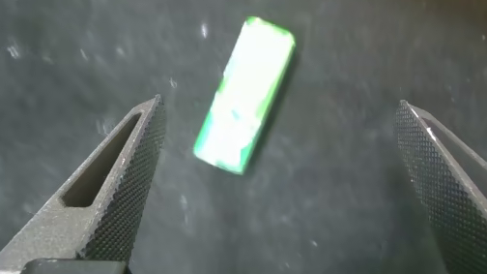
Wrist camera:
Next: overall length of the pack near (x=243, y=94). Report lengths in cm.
8.4cm
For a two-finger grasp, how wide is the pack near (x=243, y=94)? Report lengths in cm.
3.2cm
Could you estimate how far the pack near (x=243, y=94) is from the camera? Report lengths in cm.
17.3cm
